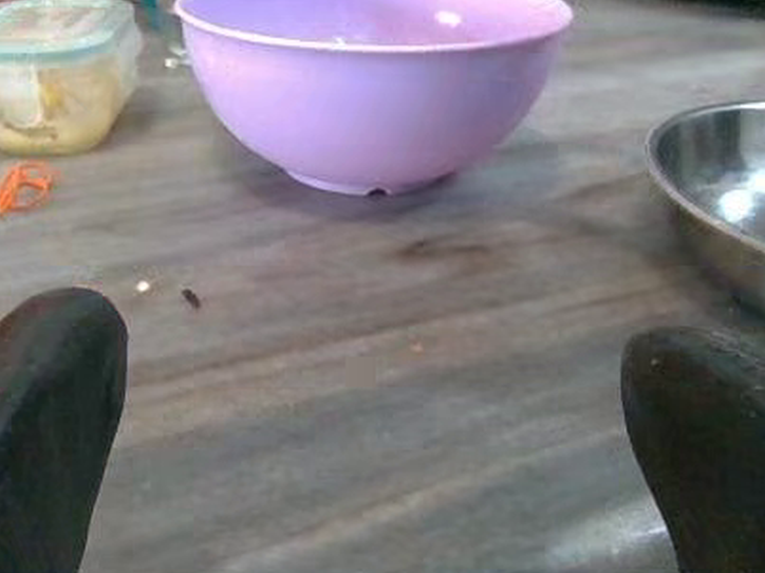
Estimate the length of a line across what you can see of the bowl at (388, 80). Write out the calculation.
Physical size ≈ 11.7 cm
Endpoints: (196, 80), (545, 80)
Size in pixels = 545 − 196 = 349 px
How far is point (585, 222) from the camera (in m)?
0.26
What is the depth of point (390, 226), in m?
0.26
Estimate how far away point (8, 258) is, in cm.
24.3
